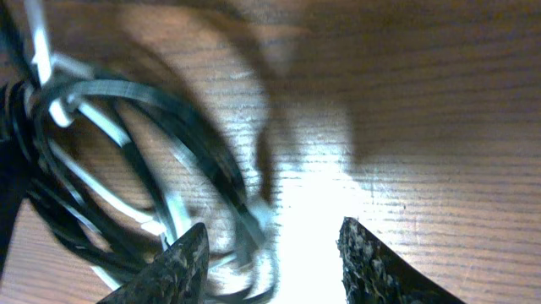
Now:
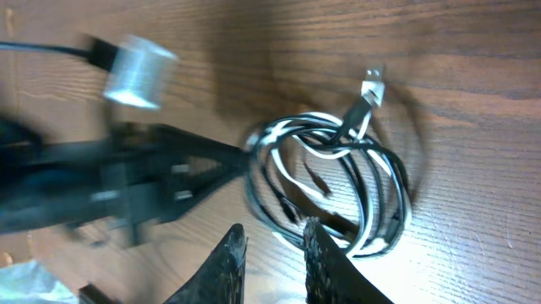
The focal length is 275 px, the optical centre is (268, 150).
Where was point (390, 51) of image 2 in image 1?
out of view
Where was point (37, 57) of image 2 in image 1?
out of view
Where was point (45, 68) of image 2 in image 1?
out of view
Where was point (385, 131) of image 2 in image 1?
[164, 68]
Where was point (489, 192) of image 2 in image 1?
[346, 153]
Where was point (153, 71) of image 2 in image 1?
out of view
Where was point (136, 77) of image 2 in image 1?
out of view
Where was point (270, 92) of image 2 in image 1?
out of view
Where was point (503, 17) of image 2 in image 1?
out of view
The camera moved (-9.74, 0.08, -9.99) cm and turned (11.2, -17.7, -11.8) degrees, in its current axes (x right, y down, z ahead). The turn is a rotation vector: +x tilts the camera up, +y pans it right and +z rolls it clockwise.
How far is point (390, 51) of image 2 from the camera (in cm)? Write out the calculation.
Same point in image 1: out of view, so can't triangulate
Estimated depth ≈ 21.8 cm
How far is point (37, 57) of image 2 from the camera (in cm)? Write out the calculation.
Same point in image 1: out of view, so can't triangulate
Estimated depth ≈ 61.5 cm
